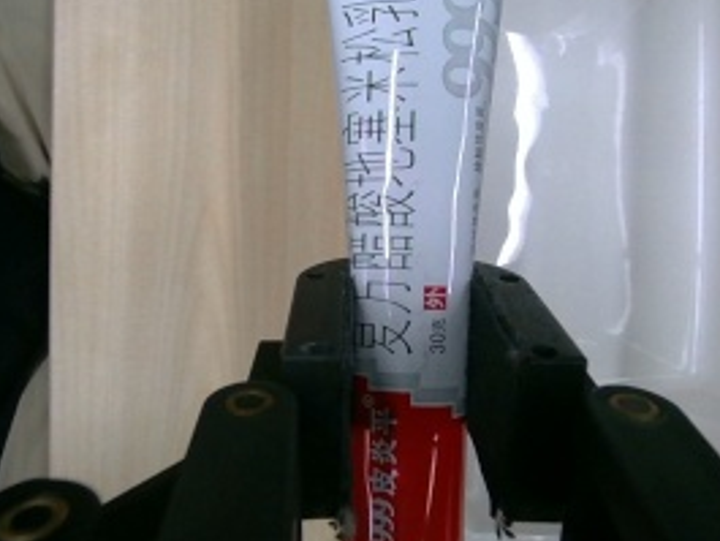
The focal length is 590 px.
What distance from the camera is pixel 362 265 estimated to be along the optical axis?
0.299 ft

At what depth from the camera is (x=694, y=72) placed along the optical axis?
0.29 meters

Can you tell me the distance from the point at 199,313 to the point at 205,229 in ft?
0.13

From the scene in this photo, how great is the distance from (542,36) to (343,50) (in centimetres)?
23.0

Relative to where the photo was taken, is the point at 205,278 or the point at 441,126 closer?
the point at 441,126

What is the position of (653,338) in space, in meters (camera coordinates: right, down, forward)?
(0.146, 0.034, 0.296)

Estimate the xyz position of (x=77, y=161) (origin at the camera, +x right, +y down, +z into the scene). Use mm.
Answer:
(-128, -49, 264)

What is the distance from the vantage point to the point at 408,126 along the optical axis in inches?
3.35

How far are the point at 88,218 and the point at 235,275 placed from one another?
2.80 inches

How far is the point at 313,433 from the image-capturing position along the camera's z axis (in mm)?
75

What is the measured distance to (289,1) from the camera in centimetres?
27.0

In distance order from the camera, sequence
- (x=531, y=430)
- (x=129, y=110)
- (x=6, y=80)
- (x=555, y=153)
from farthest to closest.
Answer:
1. (x=6, y=80)
2. (x=555, y=153)
3. (x=129, y=110)
4. (x=531, y=430)

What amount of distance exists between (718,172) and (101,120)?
0.976 ft

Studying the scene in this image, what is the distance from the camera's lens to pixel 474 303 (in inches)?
3.64

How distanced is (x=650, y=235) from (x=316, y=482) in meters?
0.27

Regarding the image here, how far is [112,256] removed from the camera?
0.876ft

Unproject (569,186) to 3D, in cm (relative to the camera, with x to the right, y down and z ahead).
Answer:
(10.1, -4.1, 28.7)

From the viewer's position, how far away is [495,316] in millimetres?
85

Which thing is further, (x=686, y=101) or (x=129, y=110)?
(x=686, y=101)

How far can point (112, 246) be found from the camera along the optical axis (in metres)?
0.27

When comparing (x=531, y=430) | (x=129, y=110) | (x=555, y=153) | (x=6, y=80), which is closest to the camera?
(x=531, y=430)

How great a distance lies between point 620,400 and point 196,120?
0.24 meters

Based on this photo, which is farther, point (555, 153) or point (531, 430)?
point (555, 153)
